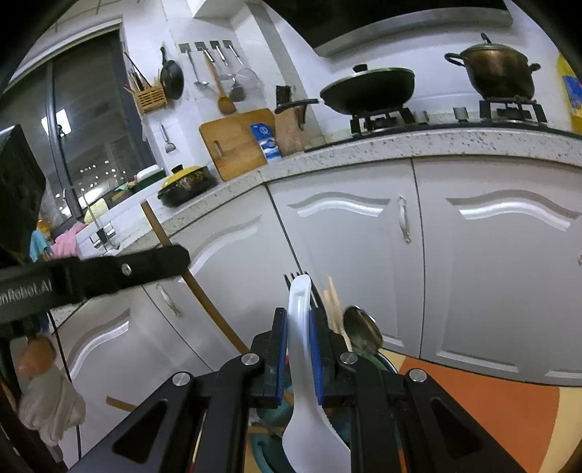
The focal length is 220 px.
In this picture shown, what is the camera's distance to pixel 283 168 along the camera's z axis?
562mm

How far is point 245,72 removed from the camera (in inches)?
31.50

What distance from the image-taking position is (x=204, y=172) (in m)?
0.84

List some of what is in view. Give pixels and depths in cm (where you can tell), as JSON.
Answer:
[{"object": "orange patterned mat", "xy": [473, 396]}, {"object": "dark fork", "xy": [316, 298]}, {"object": "metal spoon", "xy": [361, 329], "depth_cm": 13.3}, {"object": "white plastic spoon", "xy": [299, 338], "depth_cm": 11.3}]

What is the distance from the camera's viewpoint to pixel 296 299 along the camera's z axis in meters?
0.12

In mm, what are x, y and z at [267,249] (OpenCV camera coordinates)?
(-82, -28, 720)

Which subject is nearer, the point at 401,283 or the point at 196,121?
the point at 401,283

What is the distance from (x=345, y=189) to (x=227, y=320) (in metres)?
0.50

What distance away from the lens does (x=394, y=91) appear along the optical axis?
17.74 inches

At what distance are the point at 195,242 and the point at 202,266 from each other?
6.8 cm

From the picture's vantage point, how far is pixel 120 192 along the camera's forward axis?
803 millimetres

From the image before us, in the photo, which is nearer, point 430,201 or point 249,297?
point 430,201

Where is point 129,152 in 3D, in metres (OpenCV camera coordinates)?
(-0.859, -0.558, 0.851)

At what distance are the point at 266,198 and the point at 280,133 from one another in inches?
17.00

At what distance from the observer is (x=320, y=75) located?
81.5 centimetres

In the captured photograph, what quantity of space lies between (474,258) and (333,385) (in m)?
0.47

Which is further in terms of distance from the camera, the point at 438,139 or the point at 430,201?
the point at 430,201

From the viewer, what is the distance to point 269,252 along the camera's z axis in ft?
2.38
